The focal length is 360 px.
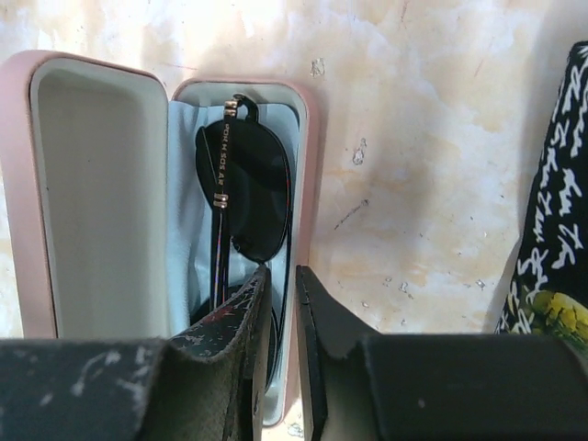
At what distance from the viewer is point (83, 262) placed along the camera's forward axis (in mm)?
123

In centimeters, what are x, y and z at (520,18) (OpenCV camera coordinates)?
(7.3, -6.6, 11.5)

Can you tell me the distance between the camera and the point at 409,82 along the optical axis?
0.132 meters

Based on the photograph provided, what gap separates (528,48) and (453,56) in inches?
0.88

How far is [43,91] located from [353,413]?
0.117 m

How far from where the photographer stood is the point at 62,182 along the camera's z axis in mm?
112

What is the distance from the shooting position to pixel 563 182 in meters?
0.098

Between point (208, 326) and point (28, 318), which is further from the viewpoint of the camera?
point (28, 318)

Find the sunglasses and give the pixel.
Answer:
(249,193)

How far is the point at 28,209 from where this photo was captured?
0.106 metres

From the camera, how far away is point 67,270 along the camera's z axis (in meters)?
0.118

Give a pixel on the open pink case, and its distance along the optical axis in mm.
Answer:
(93, 184), 122 mm

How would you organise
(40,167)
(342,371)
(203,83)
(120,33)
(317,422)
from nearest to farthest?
(342,371), (317,422), (40,167), (203,83), (120,33)

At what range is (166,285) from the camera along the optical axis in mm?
160

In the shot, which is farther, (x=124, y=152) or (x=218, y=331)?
(x=124, y=152)

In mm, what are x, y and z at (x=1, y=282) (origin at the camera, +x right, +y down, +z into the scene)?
(-235, 47, 286)

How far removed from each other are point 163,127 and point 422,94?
100mm

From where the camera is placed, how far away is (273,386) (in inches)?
6.93

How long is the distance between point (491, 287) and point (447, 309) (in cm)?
1.9
